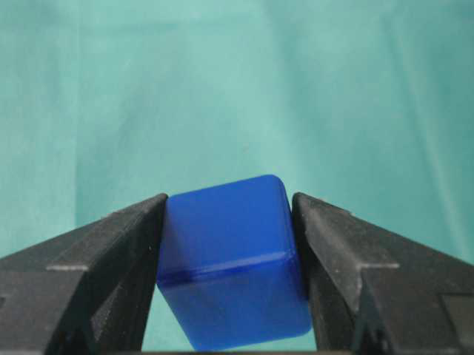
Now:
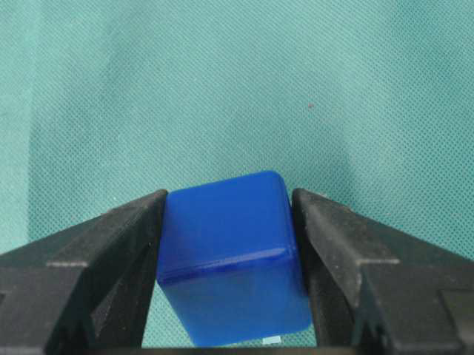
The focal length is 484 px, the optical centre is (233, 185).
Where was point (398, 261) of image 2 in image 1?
on the gripper
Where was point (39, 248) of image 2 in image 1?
on the gripper
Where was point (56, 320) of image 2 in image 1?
on the gripper
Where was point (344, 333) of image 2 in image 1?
on the gripper
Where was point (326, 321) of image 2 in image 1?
on the gripper
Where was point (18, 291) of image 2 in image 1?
on the gripper
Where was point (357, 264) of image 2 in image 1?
on the gripper
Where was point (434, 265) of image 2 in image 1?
on the gripper
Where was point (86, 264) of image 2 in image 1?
on the gripper
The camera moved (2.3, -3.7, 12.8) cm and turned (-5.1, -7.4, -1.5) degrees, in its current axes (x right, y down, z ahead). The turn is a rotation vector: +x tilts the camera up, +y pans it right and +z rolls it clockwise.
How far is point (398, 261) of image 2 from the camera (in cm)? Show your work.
In image 1: it moves with the camera, so can't triangulate
Estimated depth ≈ 9.1 cm
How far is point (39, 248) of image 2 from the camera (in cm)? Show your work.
In image 1: it moves with the camera, so can't triangulate
Estimated depth ≈ 9.8 cm
